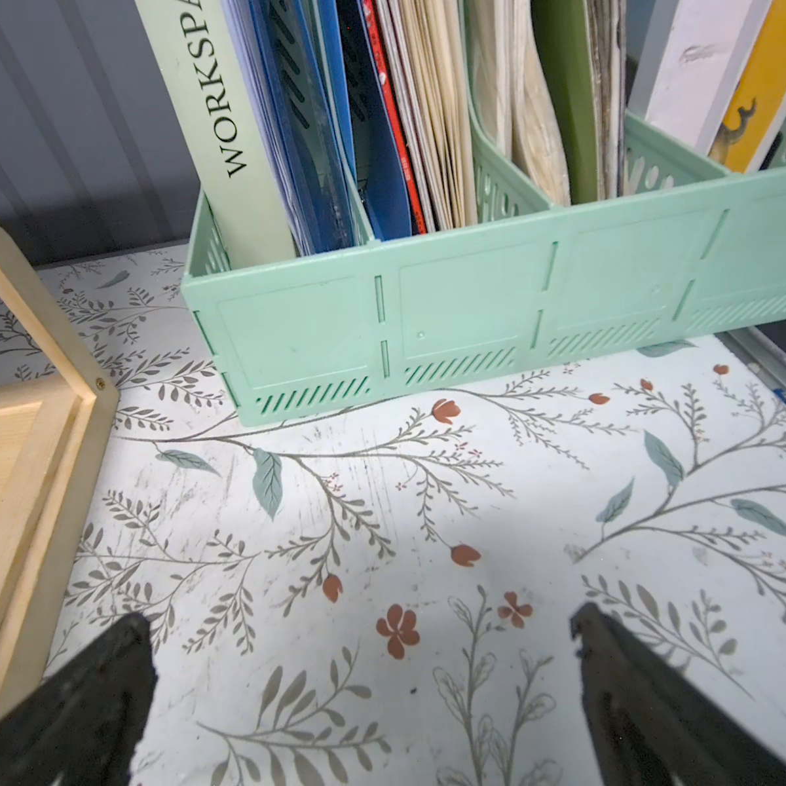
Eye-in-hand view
Query: I need the distance from the fingertips to the mint-green file organizer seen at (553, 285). (in m) Roughly is fine.
Result: 0.19
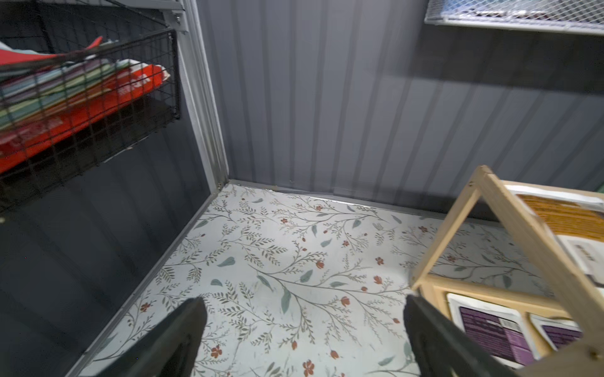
Query: I need the distance from the fingertips to the purple label seen at (502, 341). (in m) Roughly is fine.
Result: 0.36
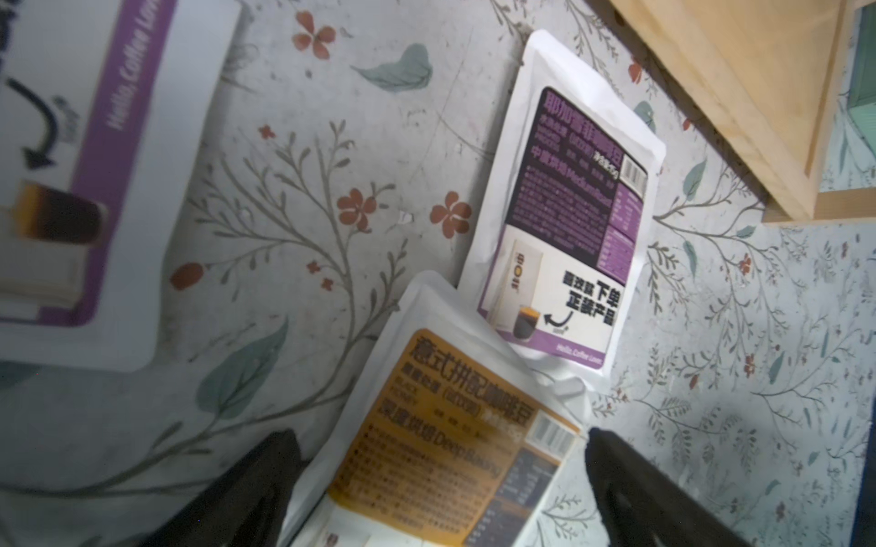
Query: I need the distance from the fingertips to the purple label seen at (111, 143). (in m) Roughly is fine.
Result: 0.11
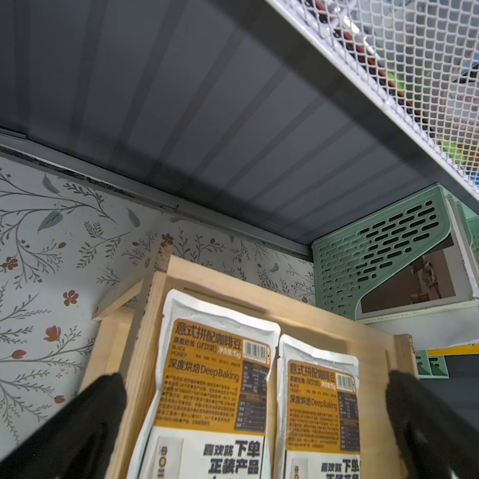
Query: I need the distance from the fingertips to the yellow-orange-label white coffee pouch seen at (203, 431). (in m) Roughly is fine.
Result: 0.09
